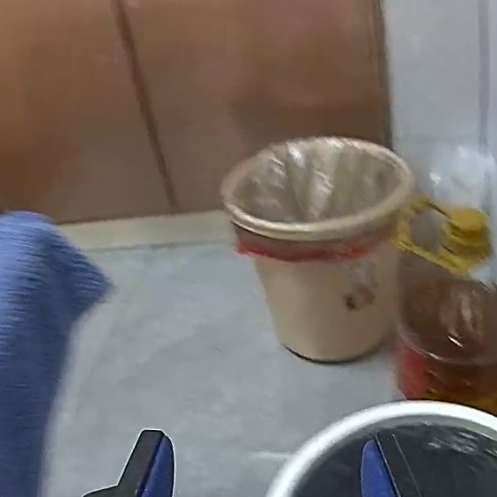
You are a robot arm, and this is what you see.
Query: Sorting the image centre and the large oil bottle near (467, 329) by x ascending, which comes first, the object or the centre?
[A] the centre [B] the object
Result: [A]
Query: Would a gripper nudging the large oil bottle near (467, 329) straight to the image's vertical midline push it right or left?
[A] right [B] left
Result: [B]
